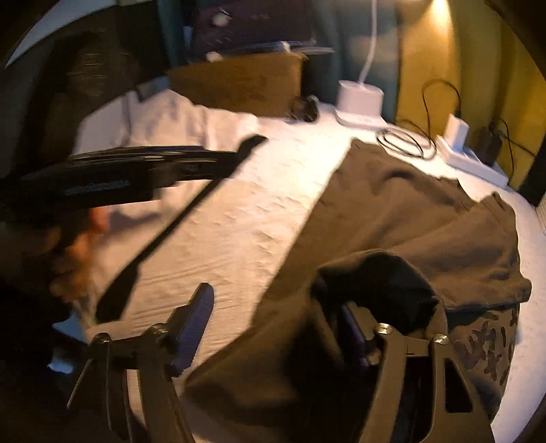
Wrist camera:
Prompt: What is the depth value of the surface at (414,131)?
Response: 33.5 centimeters

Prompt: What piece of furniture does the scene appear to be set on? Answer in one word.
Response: Bed

Prompt: How far off is the surface at (292,140) from the brown garment located at (403,211)?
Response: 19.7 centimeters

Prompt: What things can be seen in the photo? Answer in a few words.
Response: Brown garment, black grippers, white devices, cables, box, curtains

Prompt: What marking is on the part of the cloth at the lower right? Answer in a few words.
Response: Dark, irregular marks on brown

Prompt: The brown garment located at (403,211) further away than the surface at (366,320)?
Response: yes

